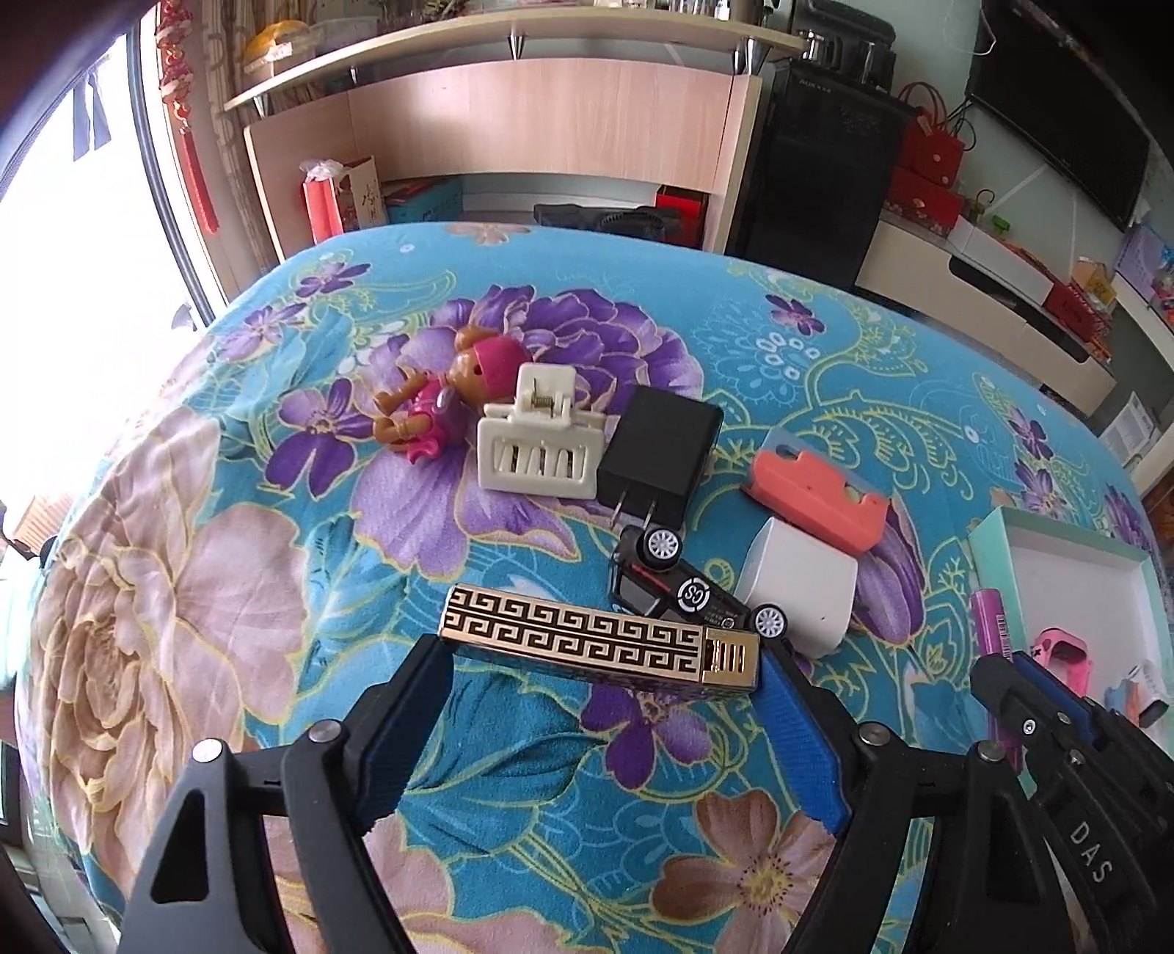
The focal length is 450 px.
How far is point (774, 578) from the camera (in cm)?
15.1
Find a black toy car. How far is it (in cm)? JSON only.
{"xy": [687, 591], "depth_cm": 14.0}
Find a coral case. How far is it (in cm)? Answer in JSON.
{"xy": [815, 500], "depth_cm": 17.9}
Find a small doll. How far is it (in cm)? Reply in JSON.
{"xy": [441, 397], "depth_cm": 18.4}
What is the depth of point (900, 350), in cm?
27.2
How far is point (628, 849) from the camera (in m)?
0.117
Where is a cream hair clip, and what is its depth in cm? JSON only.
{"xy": [540, 441], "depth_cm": 17.6}
